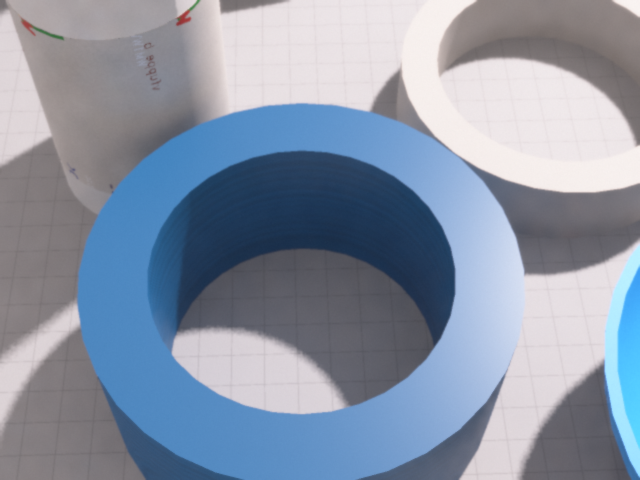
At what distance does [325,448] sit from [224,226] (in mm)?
85

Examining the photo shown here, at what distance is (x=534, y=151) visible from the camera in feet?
1.082

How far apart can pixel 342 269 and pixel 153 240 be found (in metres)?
0.072

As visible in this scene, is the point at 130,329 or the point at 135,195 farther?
the point at 135,195

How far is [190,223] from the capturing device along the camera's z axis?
0.270 m

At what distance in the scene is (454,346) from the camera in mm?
235

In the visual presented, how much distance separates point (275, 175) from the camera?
0.905ft

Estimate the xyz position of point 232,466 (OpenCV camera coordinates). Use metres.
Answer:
(-0.019, 0.049, 0.219)

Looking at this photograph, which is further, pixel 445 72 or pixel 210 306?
pixel 445 72

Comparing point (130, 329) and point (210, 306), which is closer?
point (130, 329)

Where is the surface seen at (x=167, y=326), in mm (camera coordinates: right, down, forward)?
(-42, 24, 278)

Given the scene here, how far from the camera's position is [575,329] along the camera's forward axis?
0.293 m

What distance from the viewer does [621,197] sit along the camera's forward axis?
0.972 feet

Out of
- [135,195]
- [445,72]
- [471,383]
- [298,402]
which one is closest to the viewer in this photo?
[471,383]

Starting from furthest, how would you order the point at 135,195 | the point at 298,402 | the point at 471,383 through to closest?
the point at 298,402 → the point at 135,195 → the point at 471,383

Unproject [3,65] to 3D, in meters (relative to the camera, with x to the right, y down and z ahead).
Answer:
(-0.111, -0.061, 0.350)

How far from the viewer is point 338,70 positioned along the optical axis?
0.349 meters

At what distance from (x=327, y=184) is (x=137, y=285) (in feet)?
0.211

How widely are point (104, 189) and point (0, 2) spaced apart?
4.41 inches

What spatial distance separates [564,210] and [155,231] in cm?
12.3

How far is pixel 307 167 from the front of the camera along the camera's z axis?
274 millimetres

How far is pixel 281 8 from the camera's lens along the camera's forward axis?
0.366 m

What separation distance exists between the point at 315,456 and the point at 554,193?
11.7 centimetres
